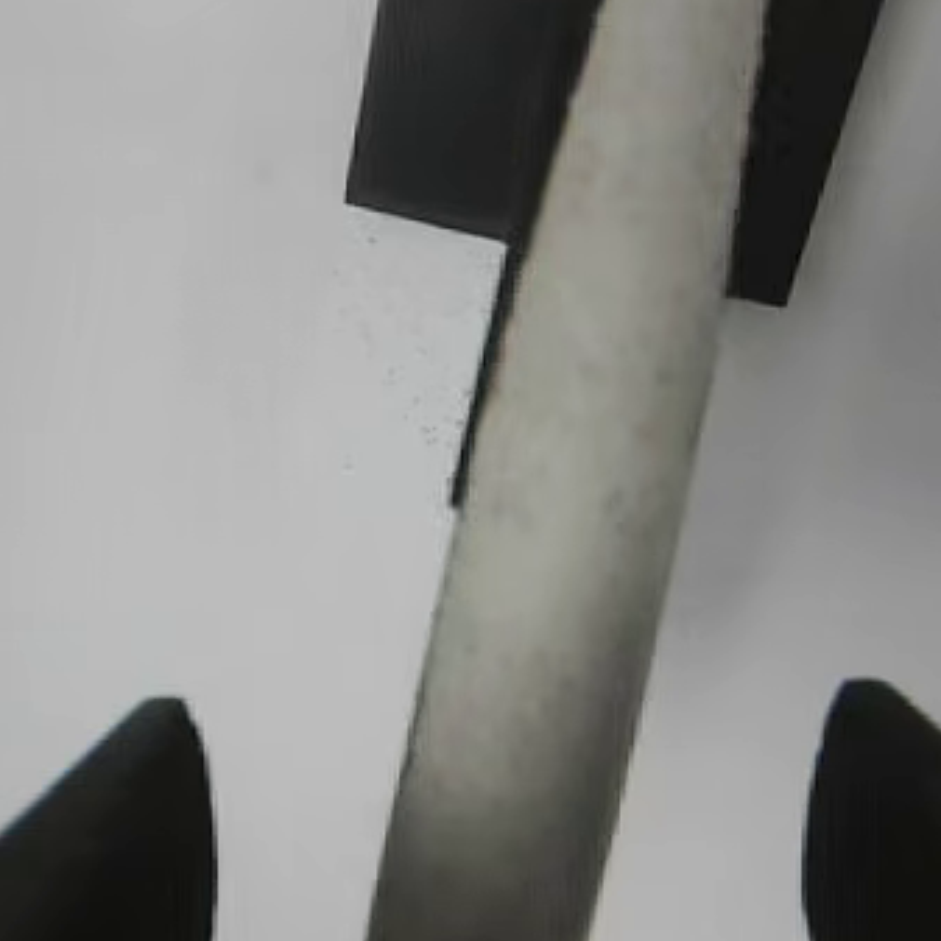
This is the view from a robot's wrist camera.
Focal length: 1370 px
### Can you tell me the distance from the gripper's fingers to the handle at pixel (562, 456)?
1.5 in

